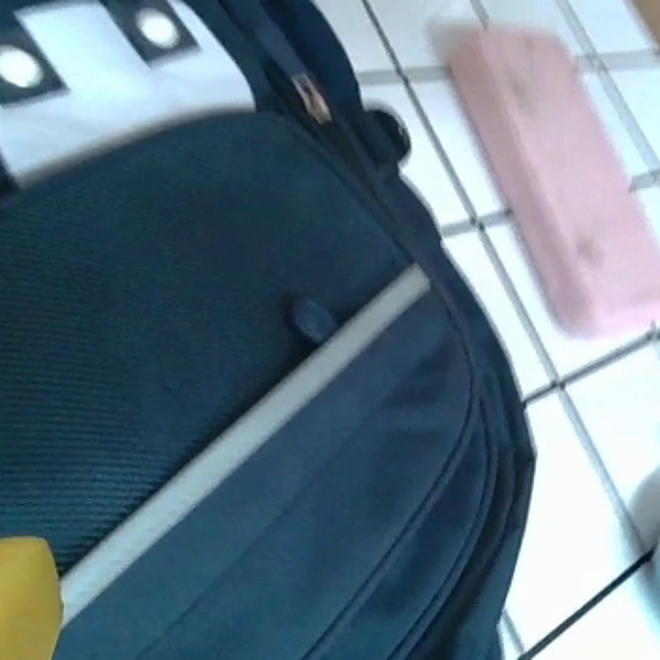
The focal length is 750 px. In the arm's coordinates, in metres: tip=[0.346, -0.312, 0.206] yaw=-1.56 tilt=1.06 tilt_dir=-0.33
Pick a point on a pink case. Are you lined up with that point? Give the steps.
Pink case: at (559, 179)
Spot straight below the gripper: (117, 643)
Error right in the picture ≈ 0.216 m
Error up in the picture ≈ 0.254 m
Picture right, in the arm's axes = (cos(yaw), sin(yaw)) = (cos(-1.56), sin(-1.56)) = (0.011, -1.000)
Picture up, in the arm's axes = (-sin(yaw), cos(yaw)) = (1.000, 0.011)
Move = error right * picture right + error up * picture up = 0.216 * (0.011, -1.000) + 0.254 * (1.000, 0.011) = (0.256, -0.213) m
New position = tip + move = (0.346, -0.312) + (0.256, -0.213) = (0.602, -0.525) m
Length of the move = sqrt(0.256^2 + (-0.213)^2) = 0.333 m
Lined up (within 0.02 m)? 0.333 >= 0.02, so no
